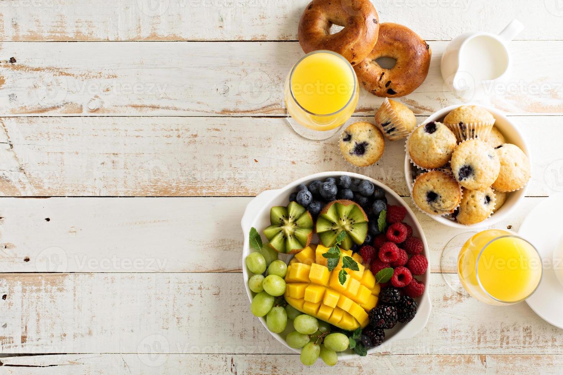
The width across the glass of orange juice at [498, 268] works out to 9.3 centimetres.
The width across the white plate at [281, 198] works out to 25.0 centimetres.
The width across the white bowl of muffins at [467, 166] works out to 16.1 centimetres.
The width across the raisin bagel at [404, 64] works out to 10.2 centimetres.
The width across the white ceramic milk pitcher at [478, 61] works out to 8.5 centimetres.
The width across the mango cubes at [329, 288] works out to 9.4 centimetres.
